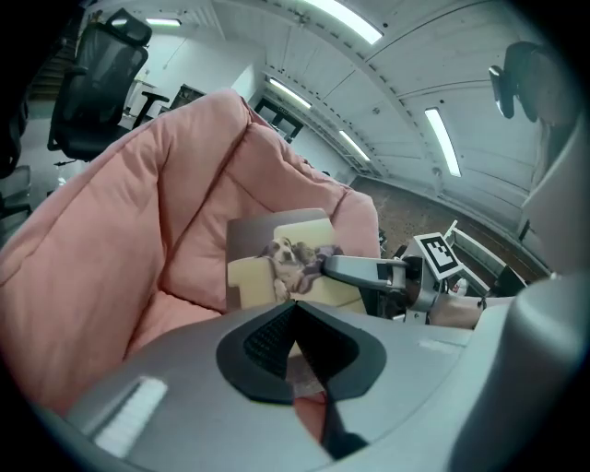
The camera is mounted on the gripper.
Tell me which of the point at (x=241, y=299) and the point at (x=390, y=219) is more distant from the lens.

point at (x=390, y=219)

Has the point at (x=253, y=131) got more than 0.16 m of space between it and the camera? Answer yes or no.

yes

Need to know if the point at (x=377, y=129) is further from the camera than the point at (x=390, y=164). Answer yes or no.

no

